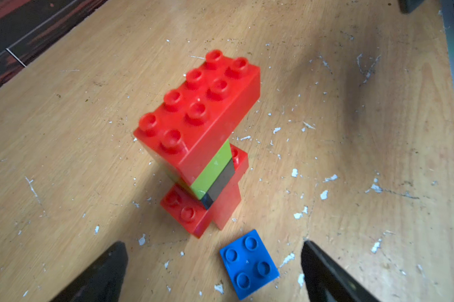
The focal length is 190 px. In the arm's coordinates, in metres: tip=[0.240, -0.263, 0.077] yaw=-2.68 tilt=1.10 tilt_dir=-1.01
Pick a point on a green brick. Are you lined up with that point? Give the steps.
Green brick: pixel (213, 170)
Going straight down, the gripper lands at: (223, 261)
Error right in the image ≈ 0.005 m (as if seen from straight overhead; perspective puts the point's pixel left of the landing spot)
Error up in the image ≈ 0.032 m
Image right, in the arm's axes = (cos(yaw), sin(yaw)) = (cos(-2.68), sin(-2.68)) = (-0.895, -0.445)
Image up, in the arm's axes = (-sin(yaw), cos(yaw)) = (0.445, -0.895)
Move = error right × image right + error up × image up = 0.005 × (-0.895, -0.445) + 0.032 × (0.445, -0.895) = (0.010, -0.031) m
Goal = tip + move = (0.240, -0.263) + (0.010, -0.031) = (0.250, -0.294) m
Distance to move = √(0.010² + (-0.031)²) = 0.033 m
Lined up (within 0.02 m)? 0.033 ≥ 0.02, so no
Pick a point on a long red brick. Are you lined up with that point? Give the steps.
Long red brick: pixel (195, 96)
Going straight down, the gripper lands at: (223, 261)
Error right in the image ≈ 0.003 m
Error up in the image ≈ 0.055 m
Image right, in the arm's axes = (cos(yaw), sin(yaw)) = (cos(-2.68), sin(-2.68)) = (-0.895, -0.445)
Image up, in the arm's axes = (-sin(yaw), cos(yaw)) = (0.445, -0.895)
Move = error right × image right + error up × image up = 0.003 × (-0.895, -0.445) + 0.055 × (0.445, -0.895) = (0.022, -0.051) m
Goal = tip + move = (0.240, -0.263) + (0.022, -0.051) = (0.262, -0.314) m
Distance to move = √(0.022² + (-0.051)²) = 0.056 m
Lined up (within 0.02 m)? 0.056 ≥ 0.02, so no
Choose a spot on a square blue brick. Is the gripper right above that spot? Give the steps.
Square blue brick: pixel (248, 264)
Going straight down, the gripper lands at: (223, 261)
Error right in the image ≈ 0.017 m
Error up in the image ≈ -0.002 m
Image right, in the arm's axes = (cos(yaw), sin(yaw)) = (cos(-2.68), sin(-2.68)) = (-0.895, -0.445)
Image up, in the arm's axes = (-sin(yaw), cos(yaw)) = (0.445, -0.895)
Move = error right × image right + error up × image up = 0.017 × (-0.895, -0.445) + (-0.002) × (0.445, -0.895) = (-0.016, -0.006) m
Goal = tip + move = (0.240, -0.263) + (-0.016, -0.006) = (0.224, -0.269) m
Distance to move = √((-0.016)² + (-0.006)²) = 0.017 m
Lined up (within 0.02 m)? 0.017 < 0.02, so yes
